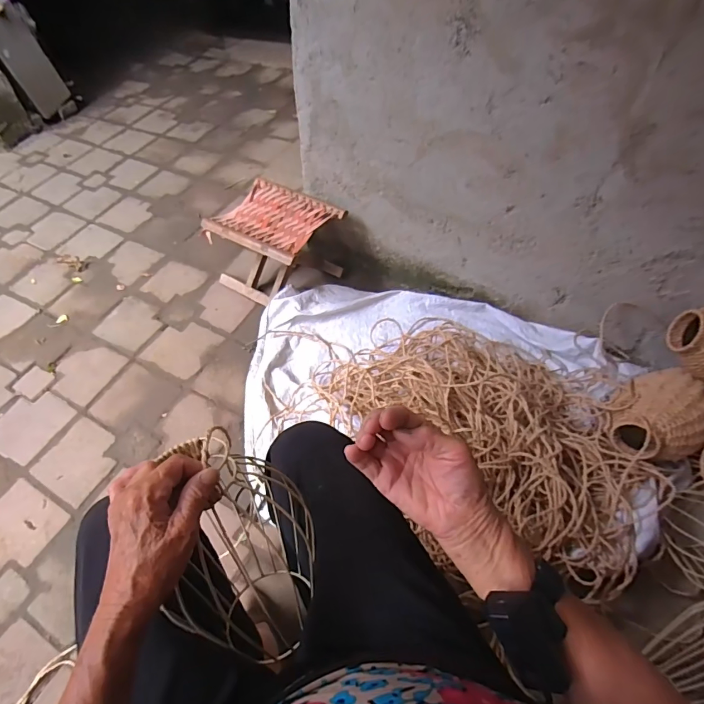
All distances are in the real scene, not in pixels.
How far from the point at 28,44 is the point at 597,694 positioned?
2922mm

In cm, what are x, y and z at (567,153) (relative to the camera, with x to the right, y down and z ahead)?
(42.8, -39.3, 95.4)

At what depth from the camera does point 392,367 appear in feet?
3.44

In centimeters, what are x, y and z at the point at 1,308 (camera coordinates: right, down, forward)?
(-120.0, -14.4, 131.3)

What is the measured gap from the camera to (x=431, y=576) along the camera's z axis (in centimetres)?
42.3

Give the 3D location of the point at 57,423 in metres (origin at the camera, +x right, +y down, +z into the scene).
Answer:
(-0.800, 0.196, 1.022)

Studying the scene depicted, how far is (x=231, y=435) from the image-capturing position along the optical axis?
1018mm

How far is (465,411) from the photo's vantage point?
96.1 centimetres

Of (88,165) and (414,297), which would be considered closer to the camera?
(414,297)

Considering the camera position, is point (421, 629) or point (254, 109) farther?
point (254, 109)

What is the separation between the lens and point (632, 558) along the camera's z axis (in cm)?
78.9

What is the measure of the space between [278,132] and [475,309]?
1361mm

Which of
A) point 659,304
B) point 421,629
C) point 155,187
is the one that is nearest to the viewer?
point 421,629

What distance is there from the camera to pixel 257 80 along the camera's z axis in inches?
96.55

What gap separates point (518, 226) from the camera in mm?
1096

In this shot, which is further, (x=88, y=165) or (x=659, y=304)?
(x=88, y=165)

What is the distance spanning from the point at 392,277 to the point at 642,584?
3.312ft

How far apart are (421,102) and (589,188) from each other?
15.91 inches

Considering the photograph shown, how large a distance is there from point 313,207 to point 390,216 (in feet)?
0.72

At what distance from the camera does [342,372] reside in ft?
3.73

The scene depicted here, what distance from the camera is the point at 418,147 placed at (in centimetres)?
107.4

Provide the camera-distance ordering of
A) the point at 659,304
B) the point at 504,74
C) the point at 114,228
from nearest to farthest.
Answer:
the point at 504,74
the point at 659,304
the point at 114,228

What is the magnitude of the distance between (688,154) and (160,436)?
48.76 inches
